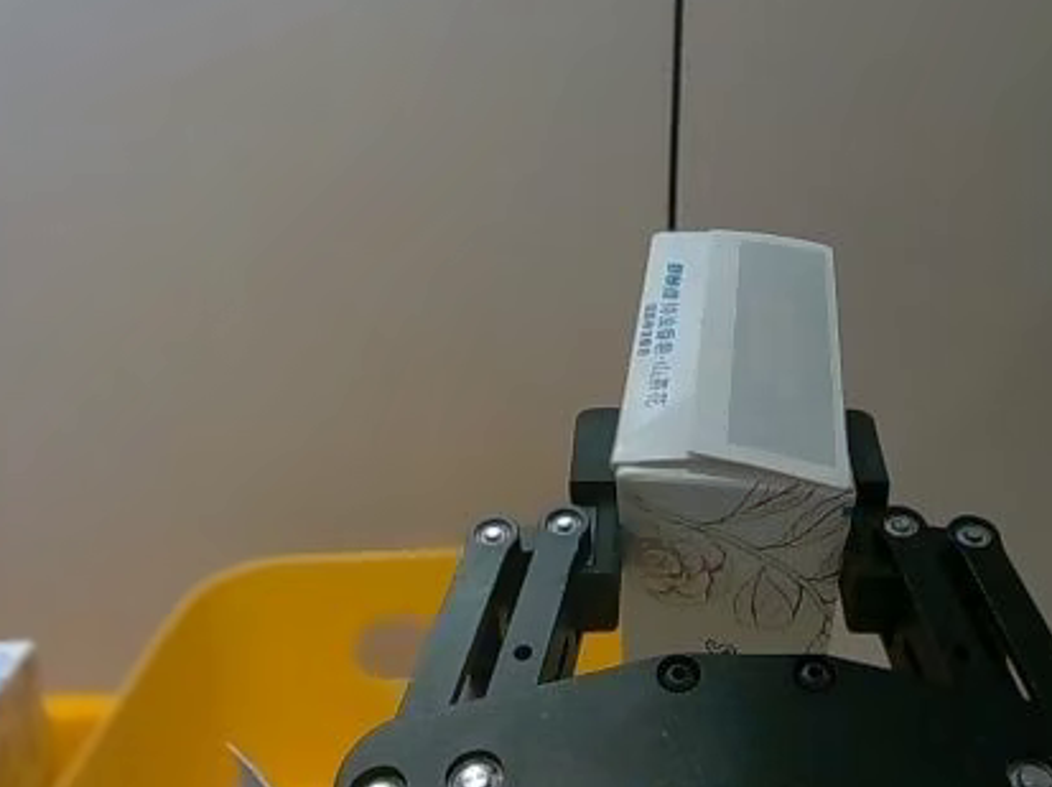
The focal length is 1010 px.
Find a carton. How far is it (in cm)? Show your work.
Pixel: (729, 444)
Edges: (614, 445), (843, 438)
Apparent size = sqrt((843 - 614)^2 + (445 - 438)^2) = 229 px
Physical size ≈ 3.4 cm
Depth = focal length * physical size / apparent size = 1010 * 3.4 / 229 = 15.0 cm
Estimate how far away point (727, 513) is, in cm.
14.8
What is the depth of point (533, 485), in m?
0.47
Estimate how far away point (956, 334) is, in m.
0.49
